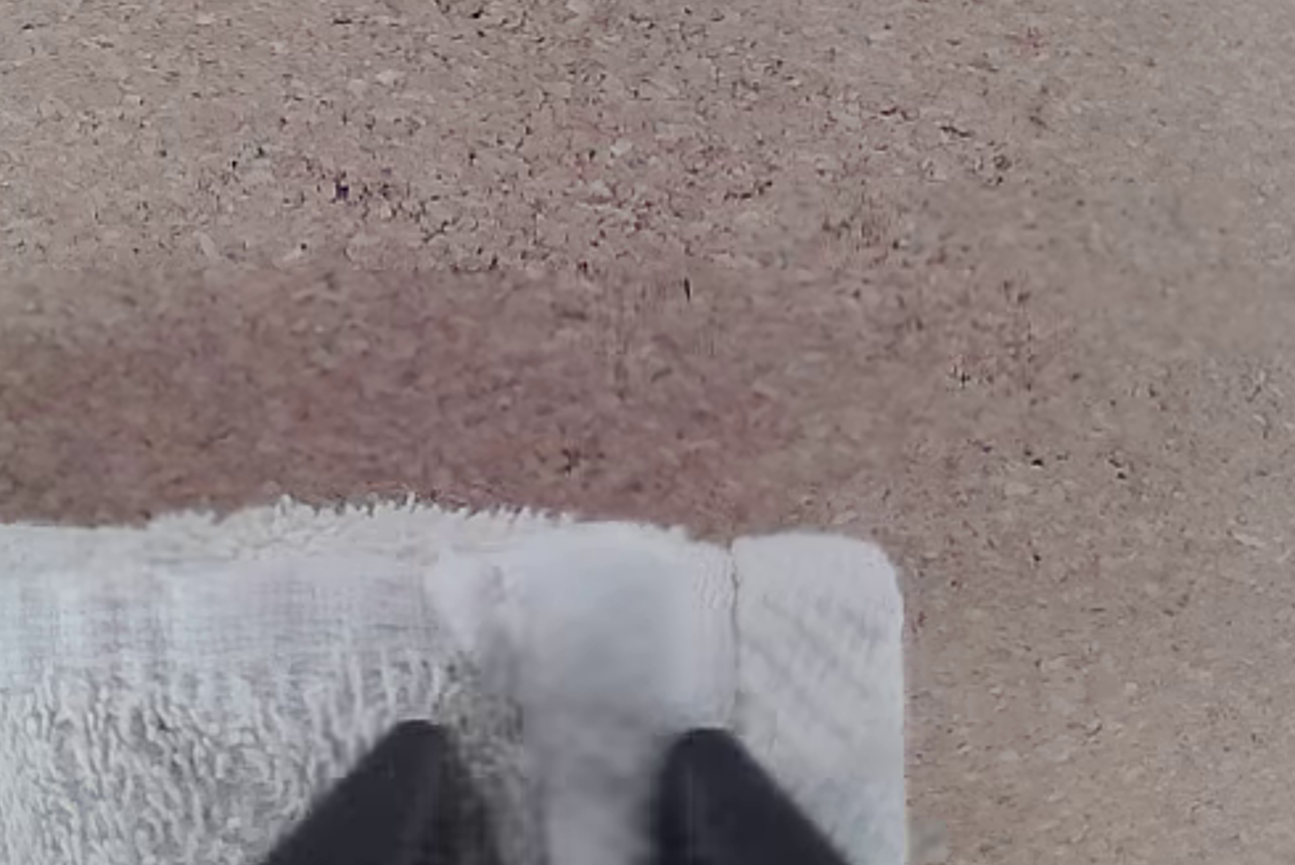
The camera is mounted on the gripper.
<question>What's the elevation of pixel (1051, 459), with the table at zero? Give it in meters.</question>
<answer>0.000</answer>
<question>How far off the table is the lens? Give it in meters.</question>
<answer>0.139</answer>
